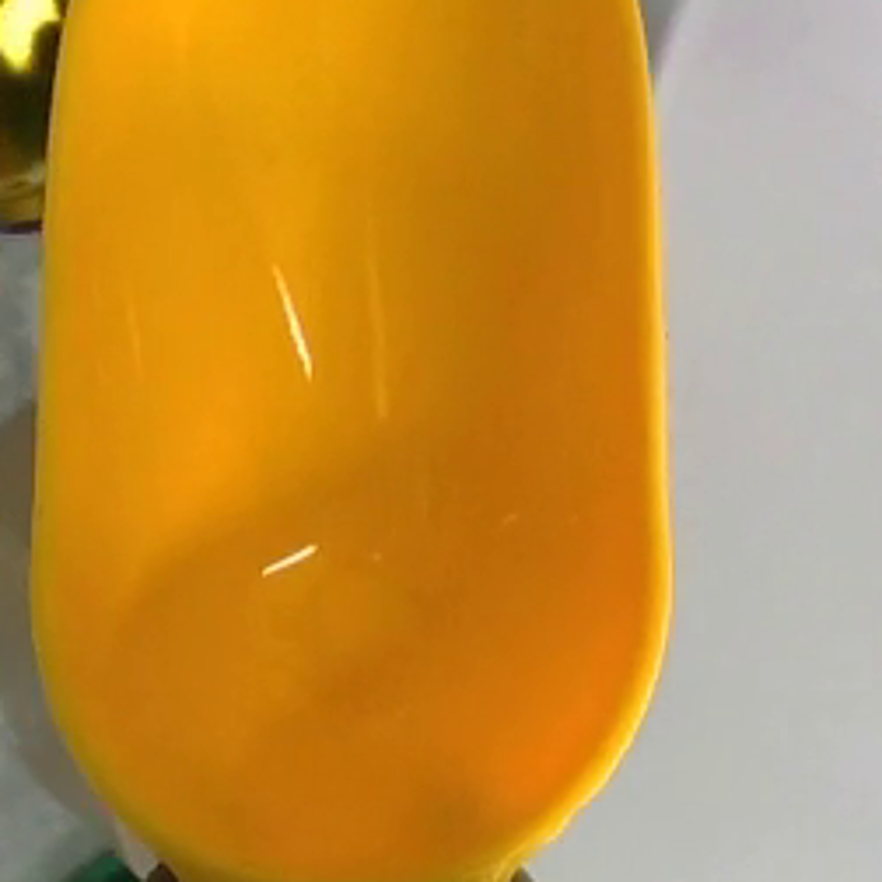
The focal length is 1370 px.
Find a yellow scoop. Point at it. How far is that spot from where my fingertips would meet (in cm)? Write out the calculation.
Where the fingertips would meet: at (343, 828), depth ≈ 14.9 cm
Yellow scoop: at (355, 530), depth ≈ 12.9 cm
Forward = object depth - fingertip depth = 12.9 - 14.9 = -2.0 cm
Right of the fingertips ≈ 0.1 cm
Down from the fingertips ≈ -3.1 cm
Straight-line distance = √(forward² + right² + down²) = √((-2.0)² + 0.1² + (-3.1)²) = 3.7 cm
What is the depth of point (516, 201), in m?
0.13
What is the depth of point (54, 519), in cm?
12.6
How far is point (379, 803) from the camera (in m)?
0.12
